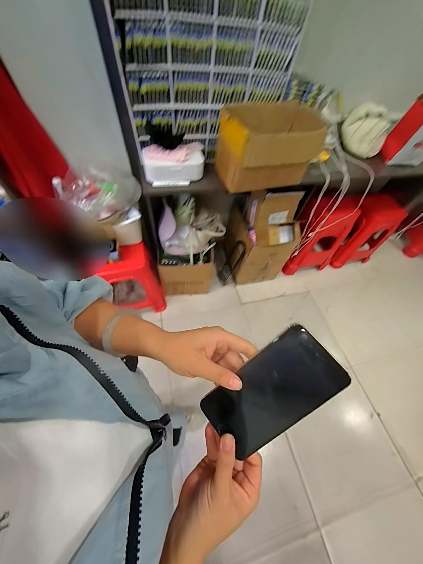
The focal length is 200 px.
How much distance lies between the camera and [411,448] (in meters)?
1.177

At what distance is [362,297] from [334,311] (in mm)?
304

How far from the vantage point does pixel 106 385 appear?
0.179m

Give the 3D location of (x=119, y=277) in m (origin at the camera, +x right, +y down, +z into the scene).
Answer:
(-0.482, -0.024, 1.066)

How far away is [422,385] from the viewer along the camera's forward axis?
1.377 metres

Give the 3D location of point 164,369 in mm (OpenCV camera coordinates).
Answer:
(-274, 506, 1180)

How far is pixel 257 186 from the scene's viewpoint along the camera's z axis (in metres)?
0.849

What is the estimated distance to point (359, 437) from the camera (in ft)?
3.989

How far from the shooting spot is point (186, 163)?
2.624ft

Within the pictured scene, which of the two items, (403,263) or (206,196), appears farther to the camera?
(403,263)

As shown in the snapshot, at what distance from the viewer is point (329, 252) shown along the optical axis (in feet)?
4.989

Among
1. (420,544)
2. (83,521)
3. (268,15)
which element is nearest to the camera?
(83,521)

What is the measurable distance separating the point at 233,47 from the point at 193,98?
18.6 centimetres

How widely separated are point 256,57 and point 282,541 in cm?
194.5

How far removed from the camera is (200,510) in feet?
0.683

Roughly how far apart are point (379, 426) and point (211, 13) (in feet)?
6.581

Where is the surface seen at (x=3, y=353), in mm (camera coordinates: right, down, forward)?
(-152, 52, 149)

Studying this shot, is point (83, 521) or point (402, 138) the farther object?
point (402, 138)

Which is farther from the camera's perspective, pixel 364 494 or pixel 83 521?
pixel 364 494

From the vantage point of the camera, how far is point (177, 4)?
1.865ft

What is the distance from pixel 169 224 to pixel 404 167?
1.310 m

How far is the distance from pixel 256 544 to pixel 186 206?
1618 mm

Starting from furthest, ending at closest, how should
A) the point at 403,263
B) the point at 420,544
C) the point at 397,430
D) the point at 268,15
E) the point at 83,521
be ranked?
the point at 403,263
the point at 397,430
the point at 420,544
the point at 268,15
the point at 83,521
